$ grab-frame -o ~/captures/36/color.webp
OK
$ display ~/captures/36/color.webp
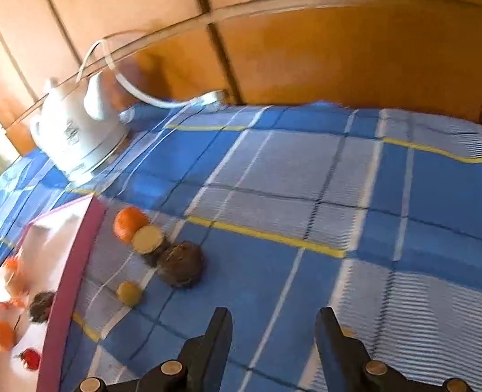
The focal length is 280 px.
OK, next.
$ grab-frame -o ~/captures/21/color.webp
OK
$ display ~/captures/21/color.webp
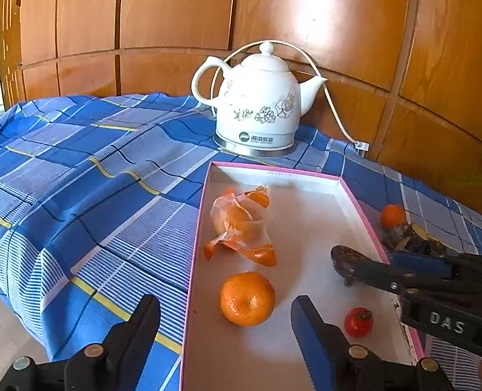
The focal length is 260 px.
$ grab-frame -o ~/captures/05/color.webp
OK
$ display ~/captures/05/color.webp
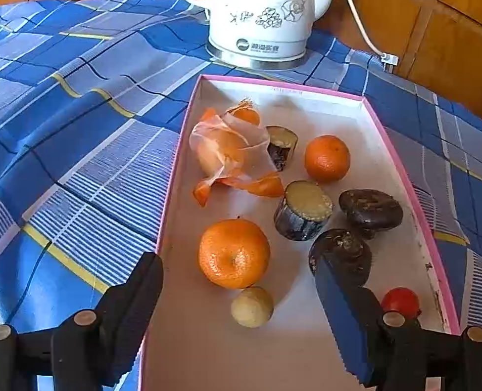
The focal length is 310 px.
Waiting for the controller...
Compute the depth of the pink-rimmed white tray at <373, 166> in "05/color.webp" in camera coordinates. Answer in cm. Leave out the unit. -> 27.5
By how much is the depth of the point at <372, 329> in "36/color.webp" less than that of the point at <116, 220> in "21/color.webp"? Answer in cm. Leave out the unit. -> 11.0
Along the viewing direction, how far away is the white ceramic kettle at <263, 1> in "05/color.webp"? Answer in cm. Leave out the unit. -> 32.0
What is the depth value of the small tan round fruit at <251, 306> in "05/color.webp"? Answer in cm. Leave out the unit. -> 15.6
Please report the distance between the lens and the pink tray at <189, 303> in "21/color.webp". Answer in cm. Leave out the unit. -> 16.8
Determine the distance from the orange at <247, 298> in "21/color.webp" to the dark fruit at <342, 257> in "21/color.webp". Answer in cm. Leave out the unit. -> 10.4
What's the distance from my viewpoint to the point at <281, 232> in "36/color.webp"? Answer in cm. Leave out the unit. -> 23.8
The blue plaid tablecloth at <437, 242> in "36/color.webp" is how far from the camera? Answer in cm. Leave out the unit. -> 18.1
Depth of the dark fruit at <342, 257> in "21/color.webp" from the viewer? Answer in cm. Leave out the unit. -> 22.3
